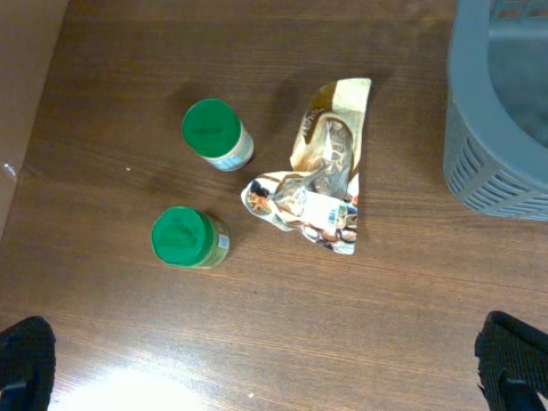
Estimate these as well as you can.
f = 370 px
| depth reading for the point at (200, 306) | 48.1 centimeters |
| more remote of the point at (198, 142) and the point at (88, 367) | the point at (88, 367) |
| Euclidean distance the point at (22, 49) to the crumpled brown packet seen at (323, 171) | 50.2 centimeters |
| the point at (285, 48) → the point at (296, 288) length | 33.3 centimeters |
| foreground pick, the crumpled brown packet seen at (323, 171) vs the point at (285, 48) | the crumpled brown packet seen at (323, 171) |
